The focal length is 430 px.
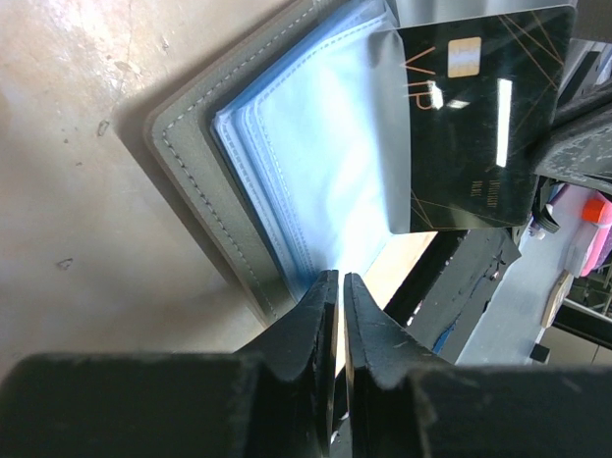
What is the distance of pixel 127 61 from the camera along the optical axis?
3.39 inches

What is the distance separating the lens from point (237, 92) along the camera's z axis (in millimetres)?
103

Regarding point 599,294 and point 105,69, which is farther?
point 599,294

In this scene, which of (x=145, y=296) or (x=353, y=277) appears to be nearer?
(x=145, y=296)

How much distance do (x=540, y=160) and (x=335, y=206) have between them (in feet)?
0.221

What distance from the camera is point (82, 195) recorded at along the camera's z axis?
8.8 cm

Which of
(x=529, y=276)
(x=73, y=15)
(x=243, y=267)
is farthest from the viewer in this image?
(x=529, y=276)

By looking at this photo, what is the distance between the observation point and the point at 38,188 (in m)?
0.082

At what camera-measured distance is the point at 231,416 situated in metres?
0.031

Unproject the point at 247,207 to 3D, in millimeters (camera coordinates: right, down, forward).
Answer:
(-15, -6, 115)

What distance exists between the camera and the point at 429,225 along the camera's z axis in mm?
166

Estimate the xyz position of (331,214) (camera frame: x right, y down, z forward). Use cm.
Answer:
(0.9, -0.5, 13.9)

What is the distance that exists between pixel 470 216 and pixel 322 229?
0.061 m

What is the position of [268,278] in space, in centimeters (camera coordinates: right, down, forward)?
(-1.1, 1.5, 13.0)

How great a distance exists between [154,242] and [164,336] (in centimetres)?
2.8

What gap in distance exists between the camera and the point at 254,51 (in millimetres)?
106

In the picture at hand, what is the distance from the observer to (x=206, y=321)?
124 millimetres

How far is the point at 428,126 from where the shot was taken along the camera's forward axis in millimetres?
140

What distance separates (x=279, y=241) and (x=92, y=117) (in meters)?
0.058

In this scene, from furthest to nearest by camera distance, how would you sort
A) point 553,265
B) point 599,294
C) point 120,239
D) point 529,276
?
point 599,294
point 553,265
point 529,276
point 120,239

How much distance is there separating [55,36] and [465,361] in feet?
1.215

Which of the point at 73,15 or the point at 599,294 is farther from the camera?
the point at 599,294
